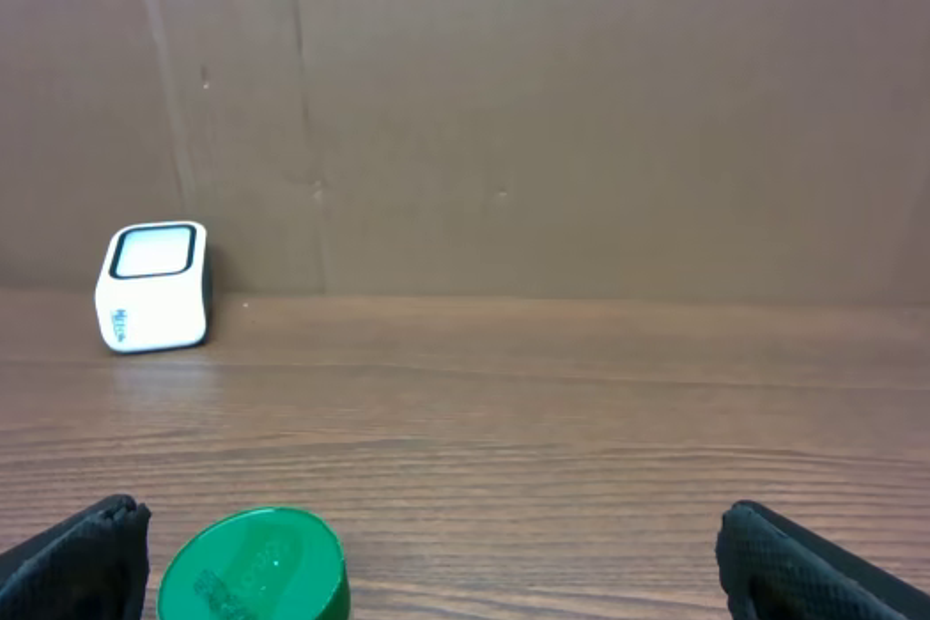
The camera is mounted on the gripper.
**Question:** In order to align with the green ribbed lid, should the arm translate left or right?
**Answer:** Left.

**Question:** How far to go forward till I'm level with the green ribbed lid? Roughly is fine.
**Answer:** 3 inches.

